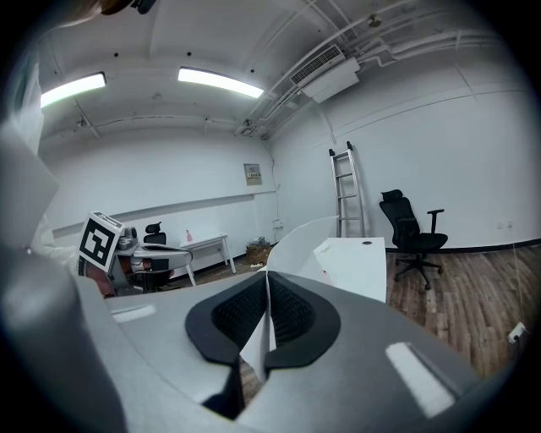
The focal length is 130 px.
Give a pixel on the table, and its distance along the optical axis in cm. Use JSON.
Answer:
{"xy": [359, 258], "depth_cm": 52.2}

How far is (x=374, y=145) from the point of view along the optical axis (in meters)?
1.39

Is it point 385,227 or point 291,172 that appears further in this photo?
point 291,172

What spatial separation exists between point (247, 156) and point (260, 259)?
219.9 cm

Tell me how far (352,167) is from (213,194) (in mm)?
2371

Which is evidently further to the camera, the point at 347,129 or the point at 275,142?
the point at 275,142

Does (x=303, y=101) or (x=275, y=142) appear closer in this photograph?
(x=303, y=101)

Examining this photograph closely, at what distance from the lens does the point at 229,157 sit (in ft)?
7.92

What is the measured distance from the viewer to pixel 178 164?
1830 millimetres

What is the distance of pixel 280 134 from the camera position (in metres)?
2.65

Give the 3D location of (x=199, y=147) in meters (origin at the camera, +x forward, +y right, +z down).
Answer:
(2.035, -1.397, -1.271)

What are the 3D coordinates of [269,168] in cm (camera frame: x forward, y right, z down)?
(301.2, -8.6, -113.2)

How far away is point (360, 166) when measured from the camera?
5.305 ft

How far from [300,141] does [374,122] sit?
1.38 meters

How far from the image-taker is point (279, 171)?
115.05 inches

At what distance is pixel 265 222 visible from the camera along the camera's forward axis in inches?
114.61

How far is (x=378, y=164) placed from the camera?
55.59 inches

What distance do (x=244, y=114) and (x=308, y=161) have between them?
5.313 ft
